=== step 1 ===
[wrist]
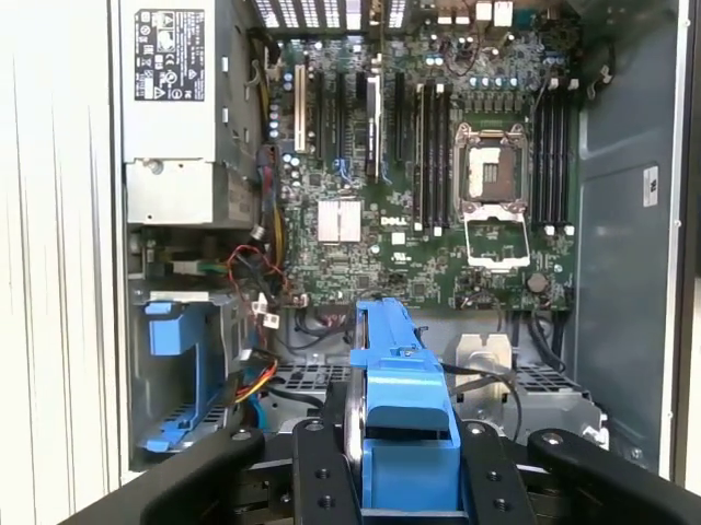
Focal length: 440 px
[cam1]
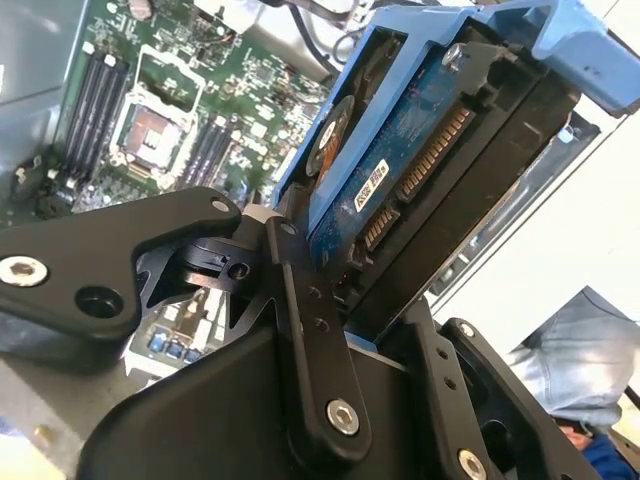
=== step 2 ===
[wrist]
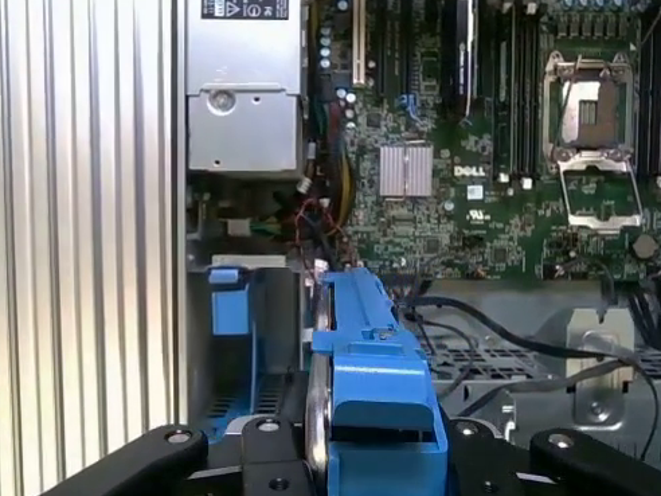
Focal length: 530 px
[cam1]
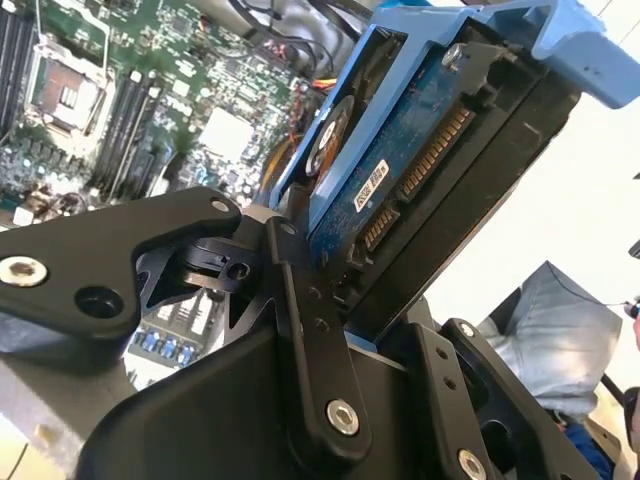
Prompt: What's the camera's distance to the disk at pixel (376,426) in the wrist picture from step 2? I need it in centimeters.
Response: 9.8 cm

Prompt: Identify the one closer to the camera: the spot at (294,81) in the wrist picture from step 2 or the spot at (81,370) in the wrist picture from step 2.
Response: the spot at (294,81) in the wrist picture from step 2

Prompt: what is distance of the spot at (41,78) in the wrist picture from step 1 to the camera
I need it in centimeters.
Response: 47.2 cm

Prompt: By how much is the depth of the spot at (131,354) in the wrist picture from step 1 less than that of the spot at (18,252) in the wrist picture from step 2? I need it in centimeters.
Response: 14.9 cm

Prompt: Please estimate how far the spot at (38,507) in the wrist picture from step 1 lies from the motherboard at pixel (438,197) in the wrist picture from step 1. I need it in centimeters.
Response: 57.1 cm

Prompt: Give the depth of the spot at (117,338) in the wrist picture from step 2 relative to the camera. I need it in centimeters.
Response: 48.7 cm

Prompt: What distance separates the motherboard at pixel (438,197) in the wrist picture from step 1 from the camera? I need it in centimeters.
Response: 45.3 cm

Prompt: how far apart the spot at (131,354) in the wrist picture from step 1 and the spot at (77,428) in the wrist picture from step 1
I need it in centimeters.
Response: 24.9 cm

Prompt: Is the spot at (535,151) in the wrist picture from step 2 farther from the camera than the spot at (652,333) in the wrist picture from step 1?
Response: yes

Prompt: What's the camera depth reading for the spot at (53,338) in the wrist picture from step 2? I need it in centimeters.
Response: 48.5 cm

